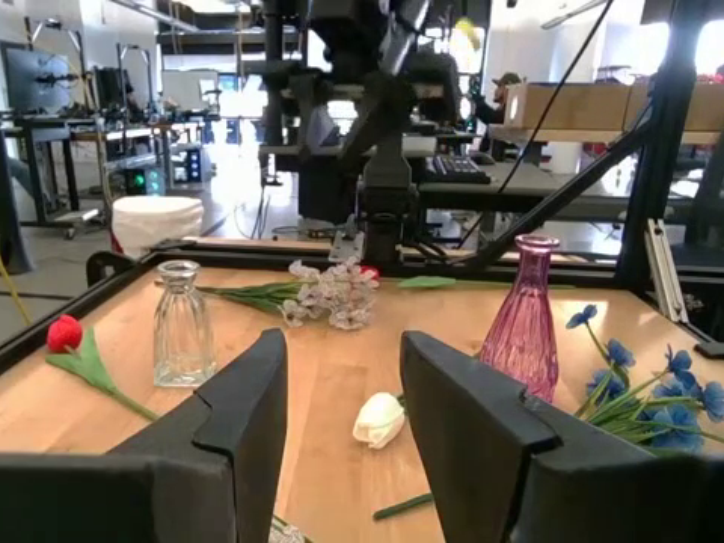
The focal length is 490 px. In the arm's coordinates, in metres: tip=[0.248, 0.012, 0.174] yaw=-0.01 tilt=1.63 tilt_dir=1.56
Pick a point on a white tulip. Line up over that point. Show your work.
White tulip: at (380, 420)
Going straight down, the gripper lands: below the image
Error right in the image ≈ 0.050 m
Error up in the image ≈ 0.228 m
Image right, in the arm's axes = (cos(yaw), sin(yaw)) = (cos(-0.01), sin(-0.01)) = (1.000, -0.010)
Image up, in the arm's axes = (-sin(yaw), cos(yaw)) = (0.010, 1.000)
Move = error right × image right + error up × image up = 0.050 × (1.000, -0.010) + 0.228 × (0.010, 1.000) = (0.052, 0.228) m
Target = tip + move = (0.248, 0.012) + (0.052, 0.228) = (0.300, 0.240) m
Distance to move = √(0.052² + 0.228²) = 0.234 m
Lined up before the move (within 0.02 m)? 0.234 ≥ 0.02, so no
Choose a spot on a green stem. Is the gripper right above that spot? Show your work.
Green stem: at (414, 503)
Going straight down, the gripper lands: below the image
Error right in the image ≈ 0.064 m
Error up in the image ≈ 0.168 m
Image right, in the arm's axes = (cos(yaw), sin(yaw)) = (cos(-0.01), sin(-0.01)) = (1.000, -0.010)
Image up, in the arm's axes = (-sin(yaw), cos(yaw)) = (0.010, 1.000)
Move = error right × image right + error up × image up = 0.064 × (1.000, -0.010) + 0.168 × (0.010, 1.000) = (0.066, 0.167) m
Target = tip + move = (0.248, 0.012) + (0.066, 0.167) = (0.314, 0.179) m
Distance to move = √(0.066² + 0.167²) = 0.180 m
Lined up (within 0.02 m)? 0.180 ≥ 0.02, so no
